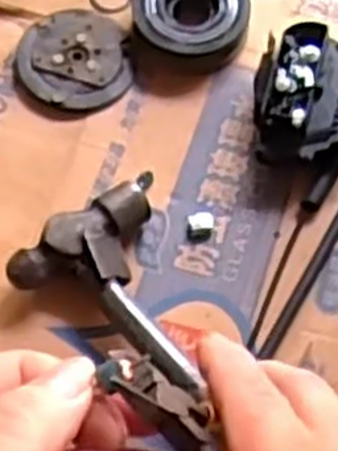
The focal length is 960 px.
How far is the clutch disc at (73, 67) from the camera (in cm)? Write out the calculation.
Endpoints: (12, 63), (131, 63)
Actual span ≈ 10.5 cm
Span in the image = 131 − 12 = 119 px
Depth = focal length × actual span ÷ span in the image = 960 × 10.5 ÷ 119 = 84.7 cm
